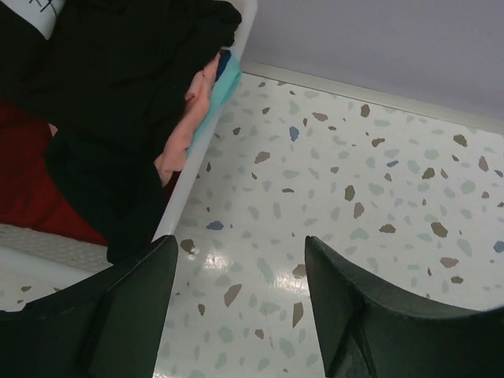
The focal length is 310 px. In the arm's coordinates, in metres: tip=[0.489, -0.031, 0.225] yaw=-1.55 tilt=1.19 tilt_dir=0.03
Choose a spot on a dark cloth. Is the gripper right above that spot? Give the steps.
Dark cloth: pixel (121, 62)
Spot straight below the gripper: (247, 275)
Gap right in the picture ~ -0.101 m
Gap up in the picture ~ 0.153 m
Picture right, in the arm's axes = (cos(yaw), sin(yaw)) = (cos(-1.55), sin(-1.55)) = (0.021, -1.000)
Picture up, in the arm's axes = (-sin(yaw), cos(yaw)) = (1.000, 0.021)
Move = gap right * picture right + gap up * picture up = -0.101 * (0.021, -1.000) + 0.153 * (1.000, 0.021) = (0.151, 0.104) m
Goal = tip + move = (0.489, -0.031) + (0.151, 0.104) = (0.640, 0.073) m
Length of the move = sqrt(0.151**2 + 0.104**2) = 0.183 m
Lined up (within 0.02 m)? 0.183 >= 0.02, so no
